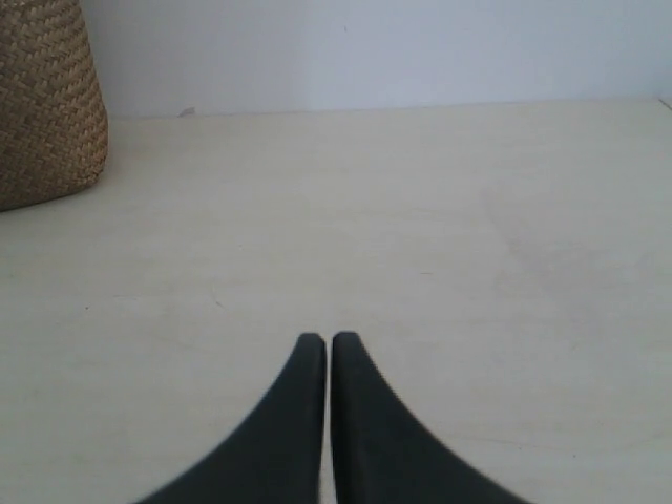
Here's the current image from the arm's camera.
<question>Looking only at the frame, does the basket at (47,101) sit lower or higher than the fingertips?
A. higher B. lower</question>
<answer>A</answer>
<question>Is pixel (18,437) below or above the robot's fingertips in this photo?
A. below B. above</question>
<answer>A</answer>
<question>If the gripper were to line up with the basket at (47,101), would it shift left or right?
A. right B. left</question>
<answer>B</answer>
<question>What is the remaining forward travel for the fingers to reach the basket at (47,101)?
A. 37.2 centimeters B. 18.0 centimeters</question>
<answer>A</answer>
